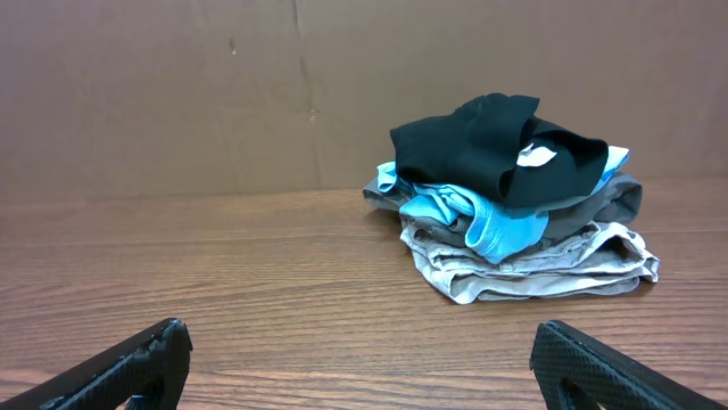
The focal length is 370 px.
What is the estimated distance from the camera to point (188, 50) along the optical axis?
0.543 meters

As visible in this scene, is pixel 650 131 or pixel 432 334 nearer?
pixel 432 334

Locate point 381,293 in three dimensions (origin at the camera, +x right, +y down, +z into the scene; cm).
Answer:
(2.2, 9.4, 38.7)

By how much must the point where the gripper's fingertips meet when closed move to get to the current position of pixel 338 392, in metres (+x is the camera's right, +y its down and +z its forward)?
(-0.017, 0.112, 0.191)

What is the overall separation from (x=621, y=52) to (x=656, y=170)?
0.678 feet

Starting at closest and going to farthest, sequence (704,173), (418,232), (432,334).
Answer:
(432,334)
(418,232)
(704,173)

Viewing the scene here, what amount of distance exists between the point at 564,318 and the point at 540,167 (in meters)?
0.140

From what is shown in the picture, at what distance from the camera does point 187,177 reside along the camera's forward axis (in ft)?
2.120

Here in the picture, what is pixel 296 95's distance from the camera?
1.864 feet

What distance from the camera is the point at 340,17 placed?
1.685 ft

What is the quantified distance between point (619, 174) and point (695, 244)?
136 millimetres

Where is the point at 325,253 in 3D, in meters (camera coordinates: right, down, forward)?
(-0.044, 0.063, 0.465)

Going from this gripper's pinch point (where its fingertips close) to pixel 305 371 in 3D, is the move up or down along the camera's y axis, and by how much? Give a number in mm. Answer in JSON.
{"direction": "down", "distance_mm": 105}

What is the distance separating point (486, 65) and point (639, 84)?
8.86 inches

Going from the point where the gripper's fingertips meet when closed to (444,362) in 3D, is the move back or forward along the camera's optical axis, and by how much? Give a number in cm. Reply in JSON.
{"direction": "forward", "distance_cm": 20.8}

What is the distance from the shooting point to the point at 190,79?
1.850ft

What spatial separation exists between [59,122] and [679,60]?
956mm

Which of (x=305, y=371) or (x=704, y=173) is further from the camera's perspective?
(x=704, y=173)

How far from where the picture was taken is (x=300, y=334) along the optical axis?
0.343m

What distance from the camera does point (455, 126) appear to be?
413mm

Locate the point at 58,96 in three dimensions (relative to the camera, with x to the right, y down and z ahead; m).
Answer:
(-0.487, -0.172, 0.588)

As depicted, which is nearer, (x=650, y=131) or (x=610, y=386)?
(x=610, y=386)

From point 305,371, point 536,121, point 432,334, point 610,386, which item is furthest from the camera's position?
point 536,121

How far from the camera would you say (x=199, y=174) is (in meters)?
0.642

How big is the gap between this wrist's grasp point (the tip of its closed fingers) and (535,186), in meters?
0.281

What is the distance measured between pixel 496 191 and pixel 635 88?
0.382 metres

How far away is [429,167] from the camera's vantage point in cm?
38.3
